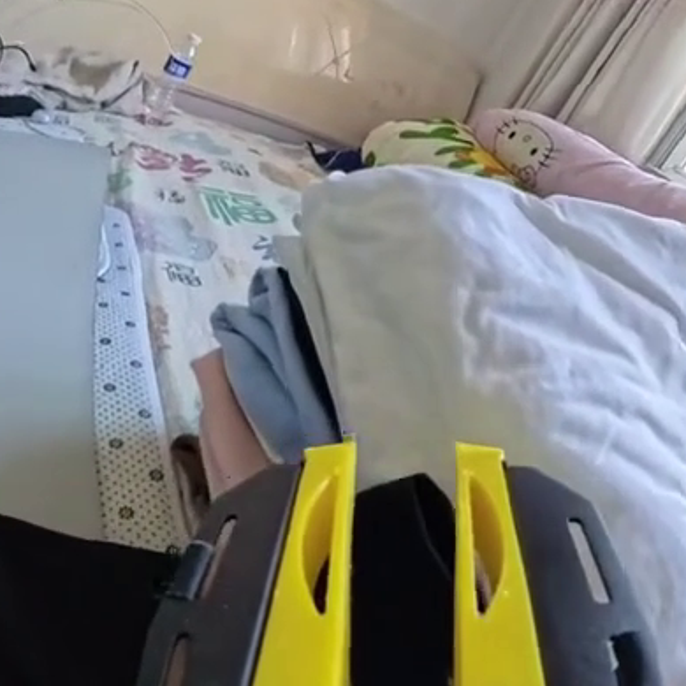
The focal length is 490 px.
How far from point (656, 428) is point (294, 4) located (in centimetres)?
184.6

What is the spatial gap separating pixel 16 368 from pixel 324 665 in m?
0.39

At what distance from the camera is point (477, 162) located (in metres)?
1.22

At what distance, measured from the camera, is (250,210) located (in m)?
0.92

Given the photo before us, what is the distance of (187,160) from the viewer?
103.6cm

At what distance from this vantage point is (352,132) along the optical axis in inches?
74.02

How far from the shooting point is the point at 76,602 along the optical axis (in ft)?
0.71

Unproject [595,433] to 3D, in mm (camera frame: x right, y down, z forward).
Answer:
(107, 36, 189)

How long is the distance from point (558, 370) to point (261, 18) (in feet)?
5.82

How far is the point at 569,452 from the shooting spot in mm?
181

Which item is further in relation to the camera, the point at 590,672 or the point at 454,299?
the point at 454,299

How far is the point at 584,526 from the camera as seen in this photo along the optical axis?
0.272 ft

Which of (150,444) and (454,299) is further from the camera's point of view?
(150,444)

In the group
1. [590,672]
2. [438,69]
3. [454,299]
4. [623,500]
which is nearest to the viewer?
[590,672]

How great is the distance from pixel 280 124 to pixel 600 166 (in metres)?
1.13

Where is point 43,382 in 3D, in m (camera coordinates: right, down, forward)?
(-0.239, 0.022, 0.357)

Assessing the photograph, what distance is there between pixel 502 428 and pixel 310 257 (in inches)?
5.42

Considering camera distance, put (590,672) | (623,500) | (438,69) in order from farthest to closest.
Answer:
(438,69)
(623,500)
(590,672)

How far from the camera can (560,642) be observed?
0.199ft

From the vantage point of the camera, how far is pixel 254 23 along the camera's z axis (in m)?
1.52

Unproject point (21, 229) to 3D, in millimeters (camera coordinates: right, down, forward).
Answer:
(-388, -150, 535)

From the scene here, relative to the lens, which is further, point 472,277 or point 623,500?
point 472,277

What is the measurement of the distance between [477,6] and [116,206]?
71.42 inches
